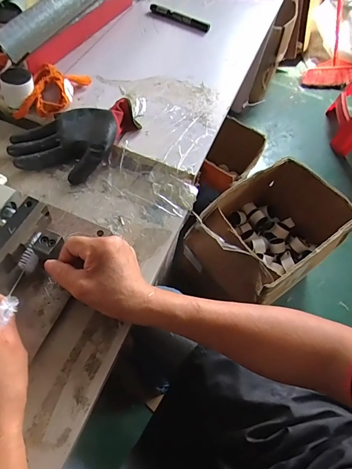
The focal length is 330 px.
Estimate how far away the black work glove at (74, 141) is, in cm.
51.5
